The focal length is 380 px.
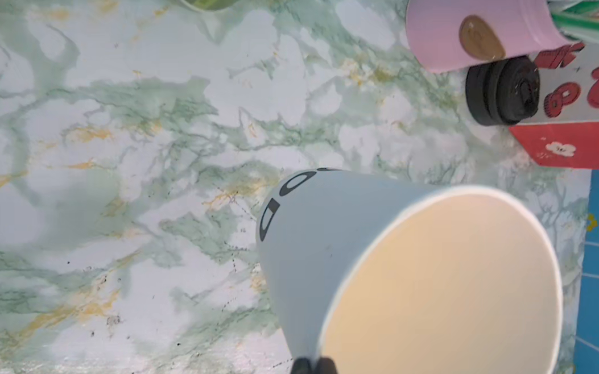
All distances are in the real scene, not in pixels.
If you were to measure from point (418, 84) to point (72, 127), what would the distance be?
0.368 metres

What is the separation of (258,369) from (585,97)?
1.675ft

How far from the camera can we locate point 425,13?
1.363 feet

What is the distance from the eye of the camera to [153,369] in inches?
12.75

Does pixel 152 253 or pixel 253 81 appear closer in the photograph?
pixel 152 253

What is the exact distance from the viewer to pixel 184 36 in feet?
1.036

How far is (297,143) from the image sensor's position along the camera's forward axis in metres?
0.378

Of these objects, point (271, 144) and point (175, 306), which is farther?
point (271, 144)

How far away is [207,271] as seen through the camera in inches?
13.43

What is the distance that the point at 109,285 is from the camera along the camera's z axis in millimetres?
302

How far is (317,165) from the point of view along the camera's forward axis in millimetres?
390

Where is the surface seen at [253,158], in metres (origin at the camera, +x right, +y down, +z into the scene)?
(-0.042, -0.026, 0.356)

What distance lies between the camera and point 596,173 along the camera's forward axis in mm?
743

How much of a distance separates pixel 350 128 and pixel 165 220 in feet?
0.679

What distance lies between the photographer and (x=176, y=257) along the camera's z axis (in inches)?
12.87

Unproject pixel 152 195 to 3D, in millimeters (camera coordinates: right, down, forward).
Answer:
(-119, 5, 313)

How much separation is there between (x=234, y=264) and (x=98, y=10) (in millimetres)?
224

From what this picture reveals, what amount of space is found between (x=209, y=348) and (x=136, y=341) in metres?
0.063

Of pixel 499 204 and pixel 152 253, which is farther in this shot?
pixel 152 253

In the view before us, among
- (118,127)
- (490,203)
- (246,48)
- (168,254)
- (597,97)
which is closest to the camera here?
(490,203)

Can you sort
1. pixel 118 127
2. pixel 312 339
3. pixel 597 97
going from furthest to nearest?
pixel 597 97 > pixel 118 127 > pixel 312 339

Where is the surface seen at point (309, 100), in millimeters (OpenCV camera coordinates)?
(11, -83, 381)

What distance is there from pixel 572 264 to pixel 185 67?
28.29 inches
